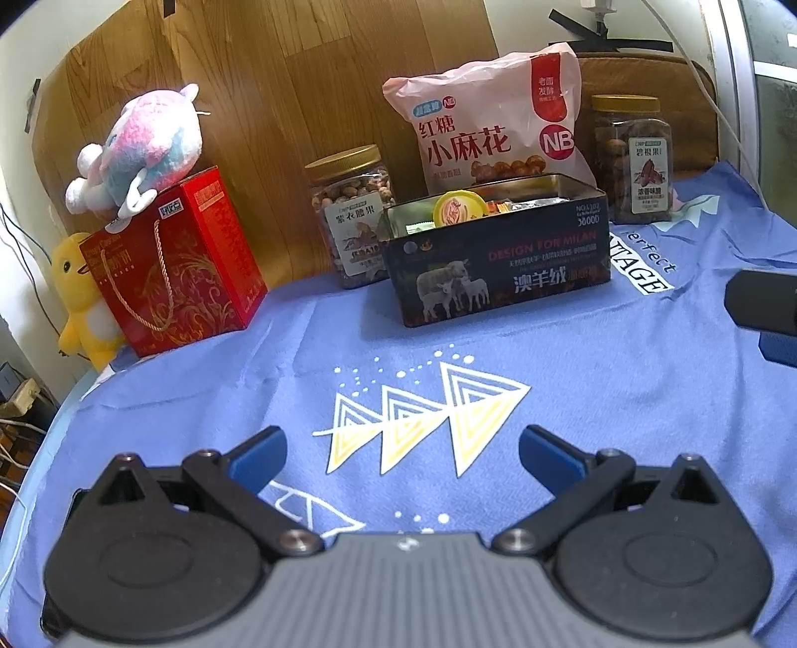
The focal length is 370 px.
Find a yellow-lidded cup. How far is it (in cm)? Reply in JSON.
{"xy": [460, 208], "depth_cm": 29.5}
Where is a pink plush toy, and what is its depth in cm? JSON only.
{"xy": [145, 149], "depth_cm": 27.8}
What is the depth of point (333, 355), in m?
0.316
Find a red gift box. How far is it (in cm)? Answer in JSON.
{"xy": [175, 264], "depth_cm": 36.9}
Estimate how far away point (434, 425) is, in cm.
23.2
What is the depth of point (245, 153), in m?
0.421
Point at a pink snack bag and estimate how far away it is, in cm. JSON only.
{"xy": [491, 124], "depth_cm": 35.2}
